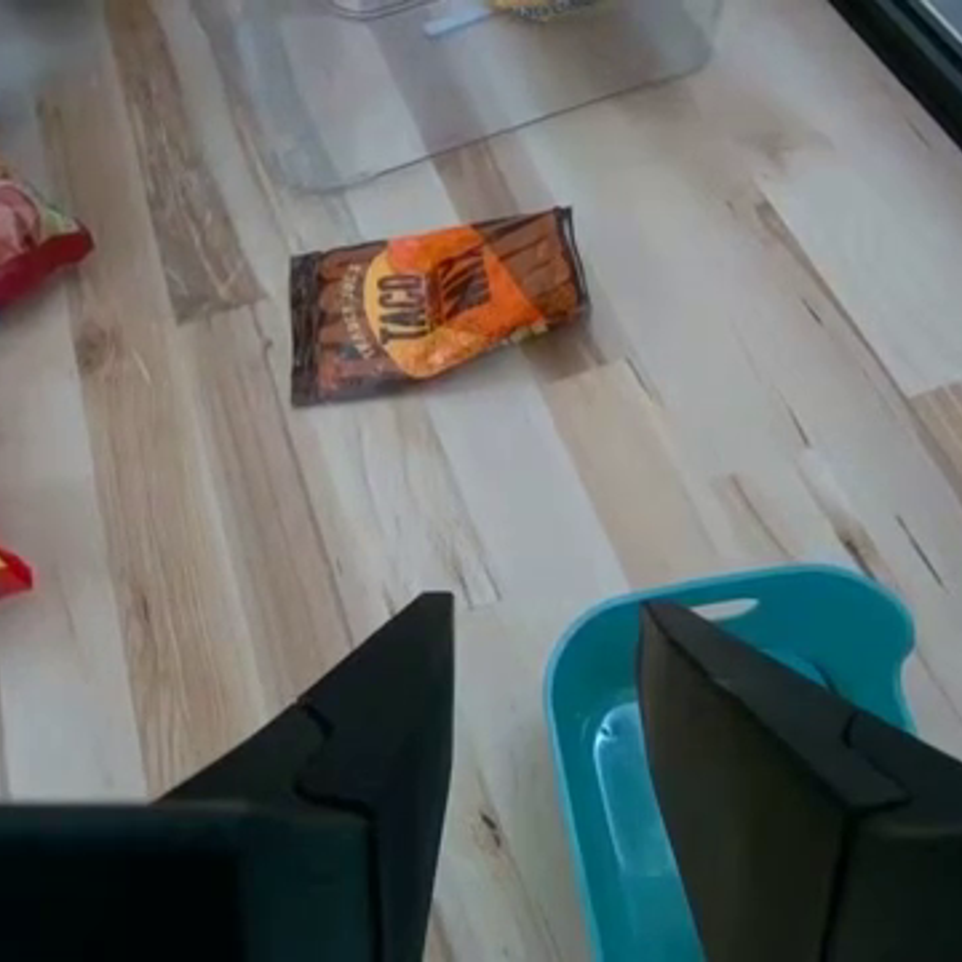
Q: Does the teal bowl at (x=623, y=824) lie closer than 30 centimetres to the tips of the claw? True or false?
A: True.
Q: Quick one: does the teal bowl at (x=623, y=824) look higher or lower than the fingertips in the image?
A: Lower.
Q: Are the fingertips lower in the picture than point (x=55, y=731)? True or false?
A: False.
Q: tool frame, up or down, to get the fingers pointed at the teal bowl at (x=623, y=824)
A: Down.
